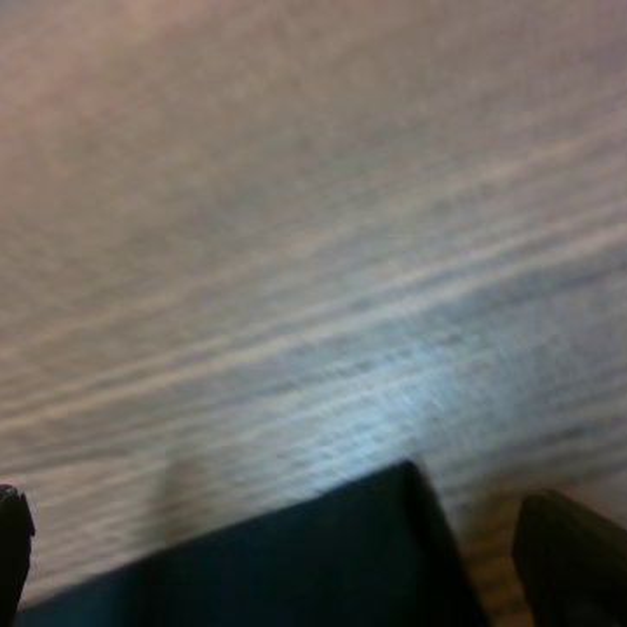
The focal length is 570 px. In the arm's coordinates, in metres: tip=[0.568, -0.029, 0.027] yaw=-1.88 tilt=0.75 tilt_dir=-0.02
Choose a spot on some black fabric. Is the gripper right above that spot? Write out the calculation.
Black fabric: pixel (343, 559)
Spot straight below the gripper: (312, 508)
Offset right in the picture ~ 0.007 m
Offset up in the picture ~ -0.010 m
Picture right, in the arm's axes = (cos(yaw), sin(yaw)) = (cos(-1.88), sin(-1.88)) = (-0.304, -0.953)
Picture up, in the arm's axes = (-sin(yaw), cos(yaw)) = (0.953, -0.304)
Move = offset right * picture right + offset up * picture up = 0.007 * (-0.304, -0.953) + (-0.010) * (0.953, -0.304) = (-0.012, -0.004) m
Goal = tip + move = (0.568, -0.029) + (-0.012, -0.004) = (0.556, -0.033) m
Distance to move = sqrt((-0.012)**2 + (-0.004)**2) = 0.013 m
Lined up (within 0.02 m)? 0.013 < 0.02, so yes
